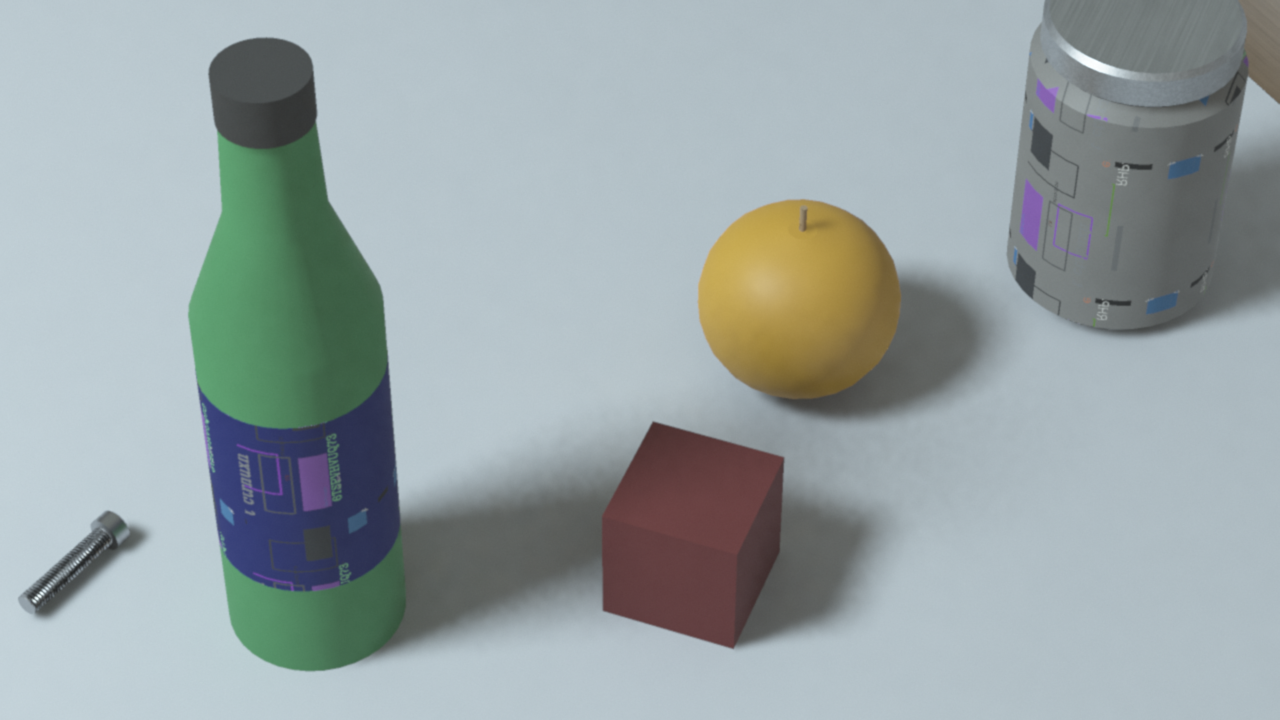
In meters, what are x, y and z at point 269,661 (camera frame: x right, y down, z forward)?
(-0.123, 0.100, 1.024)

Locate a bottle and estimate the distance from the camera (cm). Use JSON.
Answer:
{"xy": [293, 382], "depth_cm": 92.8}

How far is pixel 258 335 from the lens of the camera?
0.921 metres

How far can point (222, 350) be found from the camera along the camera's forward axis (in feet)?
3.046

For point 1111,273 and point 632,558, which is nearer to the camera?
point 632,558

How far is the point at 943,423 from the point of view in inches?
43.53

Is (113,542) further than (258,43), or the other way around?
(113,542)

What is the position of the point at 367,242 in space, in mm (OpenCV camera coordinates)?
(-104, -45, 1174)

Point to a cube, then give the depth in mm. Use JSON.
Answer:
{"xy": [692, 534], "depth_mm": 1003}

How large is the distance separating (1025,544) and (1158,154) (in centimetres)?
14.4

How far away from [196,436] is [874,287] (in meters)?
0.247

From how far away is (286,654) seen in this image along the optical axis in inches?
40.06

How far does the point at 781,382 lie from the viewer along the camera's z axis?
1.084m

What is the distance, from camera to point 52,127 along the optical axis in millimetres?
1223

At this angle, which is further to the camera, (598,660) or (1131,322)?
(1131,322)

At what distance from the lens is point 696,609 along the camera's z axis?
1.023 metres

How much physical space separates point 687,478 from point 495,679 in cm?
9.2

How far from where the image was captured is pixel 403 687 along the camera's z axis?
101.7 centimetres

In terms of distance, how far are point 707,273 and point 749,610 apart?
0.128m
